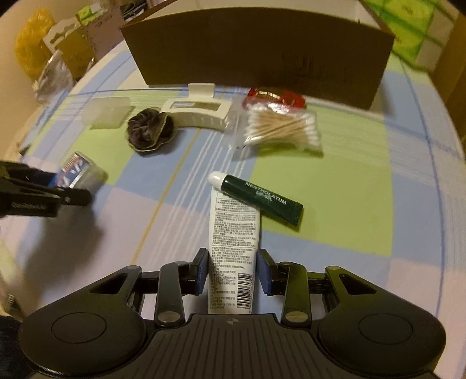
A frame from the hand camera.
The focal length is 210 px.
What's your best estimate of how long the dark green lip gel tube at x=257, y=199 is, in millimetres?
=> 80 mm
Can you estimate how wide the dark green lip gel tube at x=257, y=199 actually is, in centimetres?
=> 1.6 cm
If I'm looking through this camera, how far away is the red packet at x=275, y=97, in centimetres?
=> 21.0 cm
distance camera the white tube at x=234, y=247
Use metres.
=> 0.137 m
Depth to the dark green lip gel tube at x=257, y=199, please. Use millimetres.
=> 160 mm
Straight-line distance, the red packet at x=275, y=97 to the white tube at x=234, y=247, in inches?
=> 6.5 in
